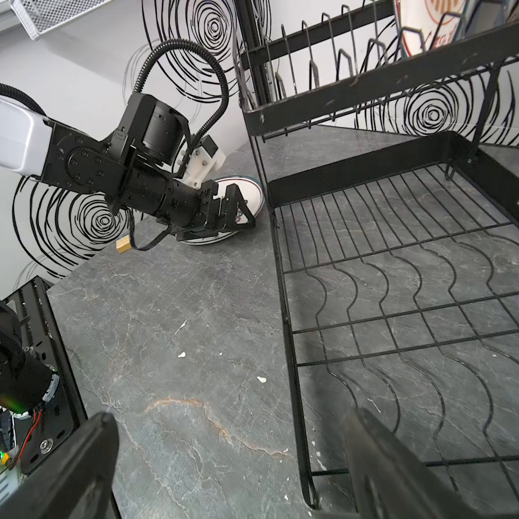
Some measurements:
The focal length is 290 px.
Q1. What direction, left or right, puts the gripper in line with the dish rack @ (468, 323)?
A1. right

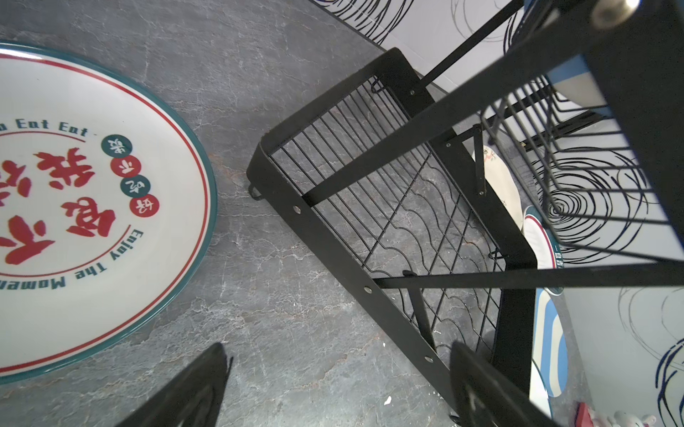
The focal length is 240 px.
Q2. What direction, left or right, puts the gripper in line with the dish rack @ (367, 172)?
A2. right

